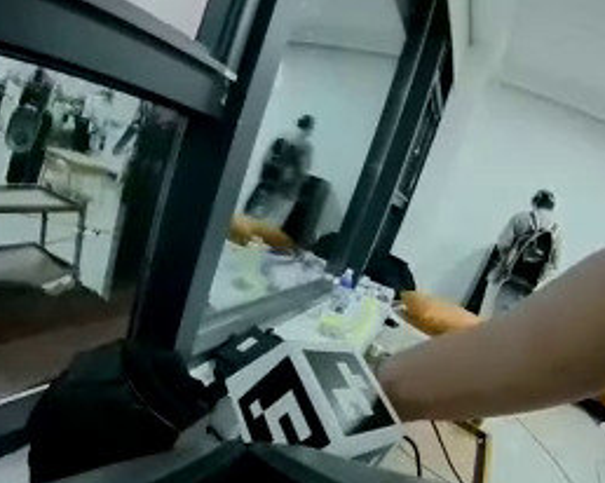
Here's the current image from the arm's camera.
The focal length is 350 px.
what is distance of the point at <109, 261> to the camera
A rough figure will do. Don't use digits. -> sixty-seven centimetres
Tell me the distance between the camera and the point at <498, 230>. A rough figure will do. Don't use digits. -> three hundred eighteen centimetres
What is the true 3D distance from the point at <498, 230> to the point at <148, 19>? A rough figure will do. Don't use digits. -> three hundred forty-three centimetres
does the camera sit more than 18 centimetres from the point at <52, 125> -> yes
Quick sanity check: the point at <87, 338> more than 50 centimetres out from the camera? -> yes
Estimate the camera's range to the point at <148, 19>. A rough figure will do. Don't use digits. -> forty-one centimetres
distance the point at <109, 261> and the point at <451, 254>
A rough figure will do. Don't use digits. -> three hundred eleven centimetres
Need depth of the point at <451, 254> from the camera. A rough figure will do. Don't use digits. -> three hundred twenty-two centimetres
